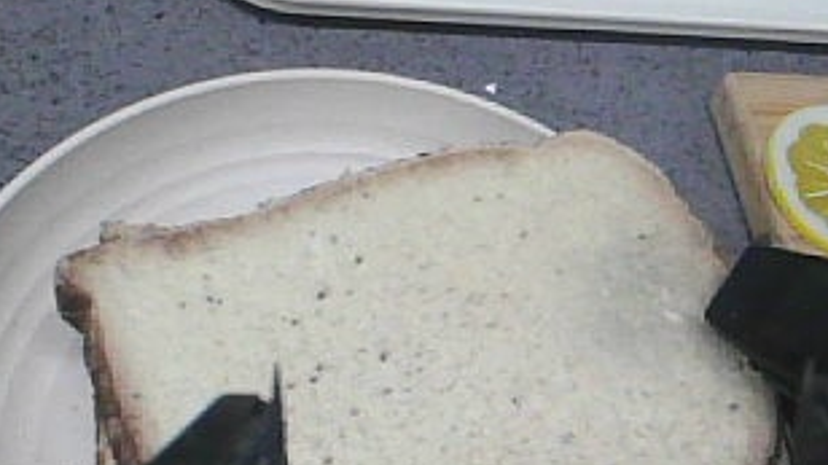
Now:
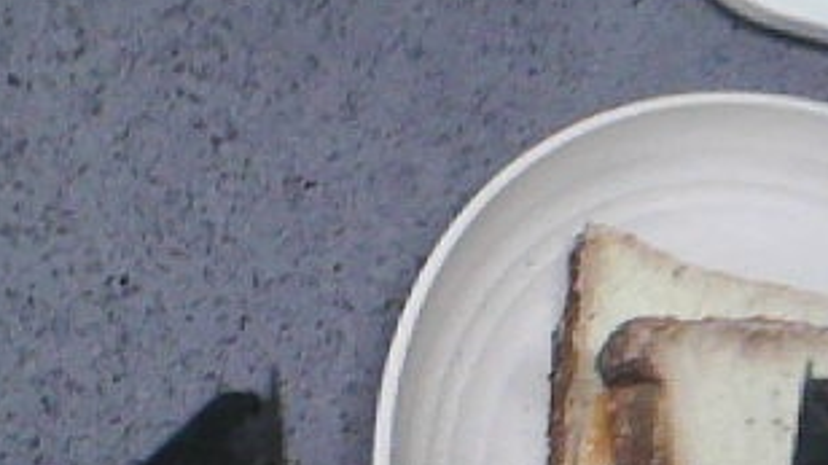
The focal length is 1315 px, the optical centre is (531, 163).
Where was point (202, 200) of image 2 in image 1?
out of view
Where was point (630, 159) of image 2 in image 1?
[149, 159]
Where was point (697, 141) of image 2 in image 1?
[214, 129]
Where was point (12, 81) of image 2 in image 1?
out of view
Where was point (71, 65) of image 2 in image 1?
out of view
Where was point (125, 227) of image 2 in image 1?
out of view
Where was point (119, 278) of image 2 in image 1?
out of view
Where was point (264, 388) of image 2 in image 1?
out of view
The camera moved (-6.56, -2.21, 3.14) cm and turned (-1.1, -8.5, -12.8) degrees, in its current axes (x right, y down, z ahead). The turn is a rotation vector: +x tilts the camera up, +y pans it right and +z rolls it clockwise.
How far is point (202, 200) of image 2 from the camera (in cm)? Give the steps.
Match in image 1: out of view, so can't triangulate
Estimated depth ≈ 28.5 cm
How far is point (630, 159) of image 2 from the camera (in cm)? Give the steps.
Match in image 1: (149, 159)
Lens distortion: small
With the camera's turn undone = (149, 159) rotated by (1.1, 8.5, 12.8) degrees = (364, 74)
Disparity in x = 364 - 630 = -266 px
Pixels from centre = 364 - 531 = -167 px
Depth = (focal length · move right - pixels from centre · move ahead) / disparity = (1315 · (-6.56) - (-167) · 3.14) / (-266) = (-8626.4 - (-524.38)) / (-266) = -8102.02 / (-266) = 30.5 cm
